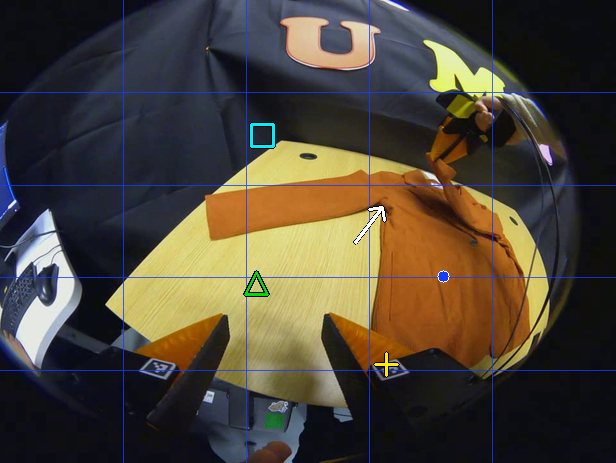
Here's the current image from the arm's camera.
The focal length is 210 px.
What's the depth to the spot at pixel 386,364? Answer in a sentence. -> I'd say 2.8in.
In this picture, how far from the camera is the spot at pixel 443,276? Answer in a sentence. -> It's 11.0in away.
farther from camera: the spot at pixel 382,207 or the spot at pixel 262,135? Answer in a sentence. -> The farther one is the spot at pixel 262,135.
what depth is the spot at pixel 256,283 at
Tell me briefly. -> Estimated at 9.8in.
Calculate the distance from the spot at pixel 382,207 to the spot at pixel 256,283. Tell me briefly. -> Around 12.0in, point to point.
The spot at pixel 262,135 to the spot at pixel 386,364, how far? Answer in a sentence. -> It comes to 32.3in.
